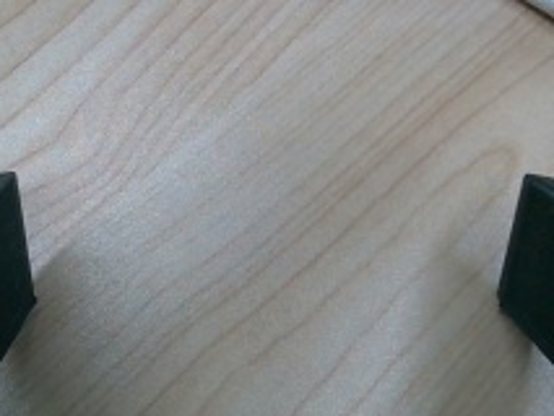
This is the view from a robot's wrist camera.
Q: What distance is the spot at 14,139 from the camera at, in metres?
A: 0.114 metres, roughly.
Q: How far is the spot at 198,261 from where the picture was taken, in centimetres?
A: It's about 10.8 centimetres away.
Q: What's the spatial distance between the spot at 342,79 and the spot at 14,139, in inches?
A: Somewhere around 2.8 inches.
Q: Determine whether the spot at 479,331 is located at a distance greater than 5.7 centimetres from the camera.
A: yes
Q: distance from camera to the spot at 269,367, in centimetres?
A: Depth: 10.1 centimetres.
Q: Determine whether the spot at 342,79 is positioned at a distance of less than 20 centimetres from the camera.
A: yes
